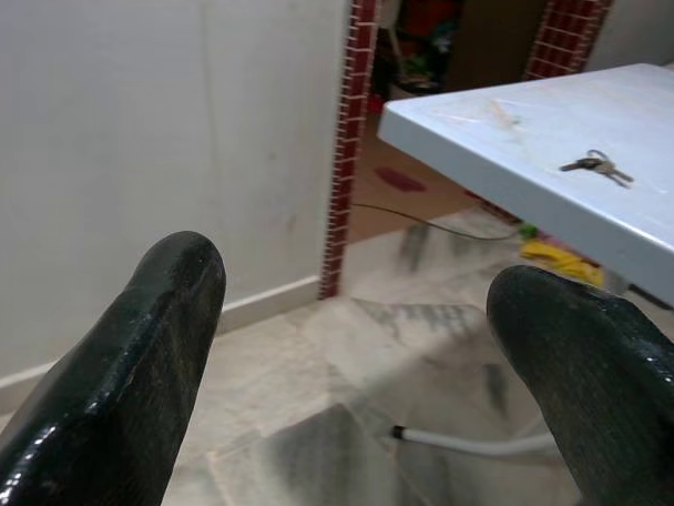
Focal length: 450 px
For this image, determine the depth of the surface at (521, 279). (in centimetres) I'd estimate 9.6 centimetres.
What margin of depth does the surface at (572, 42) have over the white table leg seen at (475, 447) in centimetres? Around 48.9 centimetres, I think.
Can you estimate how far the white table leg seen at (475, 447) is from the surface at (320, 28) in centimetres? Estimated: 86.8 centimetres.
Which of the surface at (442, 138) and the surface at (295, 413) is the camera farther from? The farther one is the surface at (295, 413).
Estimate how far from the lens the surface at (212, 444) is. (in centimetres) 92.1 centimetres or so.
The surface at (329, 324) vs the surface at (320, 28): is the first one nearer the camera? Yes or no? no
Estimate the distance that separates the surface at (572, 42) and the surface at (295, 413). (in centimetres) approx 133.7 centimetres
